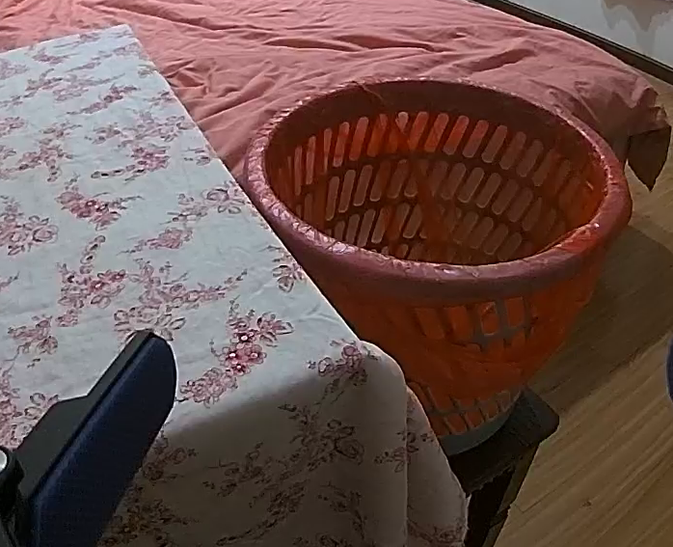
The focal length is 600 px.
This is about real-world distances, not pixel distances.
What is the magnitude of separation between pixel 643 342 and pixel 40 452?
1286mm

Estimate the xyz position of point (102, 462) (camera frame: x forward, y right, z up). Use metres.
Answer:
(0.088, -0.038, -0.032)

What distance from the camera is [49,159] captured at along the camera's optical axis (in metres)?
0.400

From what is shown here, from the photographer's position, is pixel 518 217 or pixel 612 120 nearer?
pixel 518 217

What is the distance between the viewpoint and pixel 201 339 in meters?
0.273

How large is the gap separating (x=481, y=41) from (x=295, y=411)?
1218 millimetres

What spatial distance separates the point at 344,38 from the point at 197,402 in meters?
1.217

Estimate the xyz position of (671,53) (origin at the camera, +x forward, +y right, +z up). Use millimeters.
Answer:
(2172, 1460, 929)

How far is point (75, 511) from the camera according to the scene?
0.079 m

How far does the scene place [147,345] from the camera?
0.107m

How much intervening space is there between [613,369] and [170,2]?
5.036ft

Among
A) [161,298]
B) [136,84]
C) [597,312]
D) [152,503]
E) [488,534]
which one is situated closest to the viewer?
[152,503]

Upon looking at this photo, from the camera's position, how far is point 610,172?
0.388 metres

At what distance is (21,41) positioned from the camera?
137.3 centimetres

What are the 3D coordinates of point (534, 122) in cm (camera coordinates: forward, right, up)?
(46.9, 16.6, 12.6)

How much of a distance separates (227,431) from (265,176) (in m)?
0.199

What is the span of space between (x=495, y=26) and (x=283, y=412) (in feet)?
4.437

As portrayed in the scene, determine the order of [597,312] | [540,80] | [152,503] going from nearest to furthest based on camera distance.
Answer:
[152,503]
[540,80]
[597,312]

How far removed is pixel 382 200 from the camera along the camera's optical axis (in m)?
0.560

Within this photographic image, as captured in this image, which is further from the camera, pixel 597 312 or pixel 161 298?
pixel 597 312

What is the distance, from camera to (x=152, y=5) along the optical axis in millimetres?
1551

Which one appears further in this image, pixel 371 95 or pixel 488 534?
pixel 488 534

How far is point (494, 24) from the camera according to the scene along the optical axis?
137.0cm
